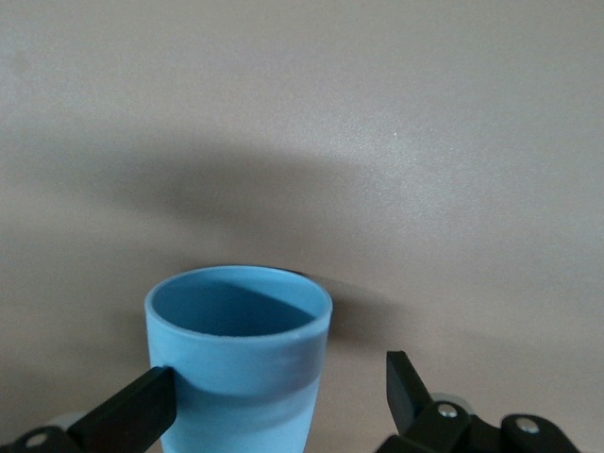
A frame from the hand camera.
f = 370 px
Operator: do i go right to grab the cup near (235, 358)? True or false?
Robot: false
